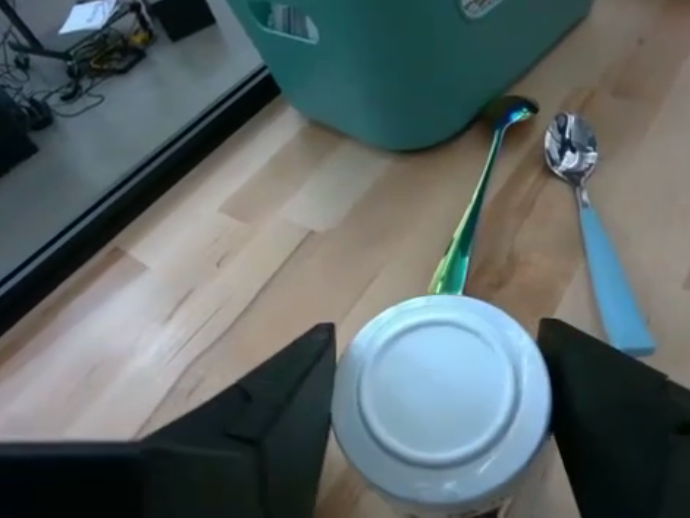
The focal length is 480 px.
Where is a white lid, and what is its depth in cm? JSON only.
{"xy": [442, 399], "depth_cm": 9.3}
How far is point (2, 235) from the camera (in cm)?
187.2
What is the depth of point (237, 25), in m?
2.645
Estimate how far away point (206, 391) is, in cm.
22.8
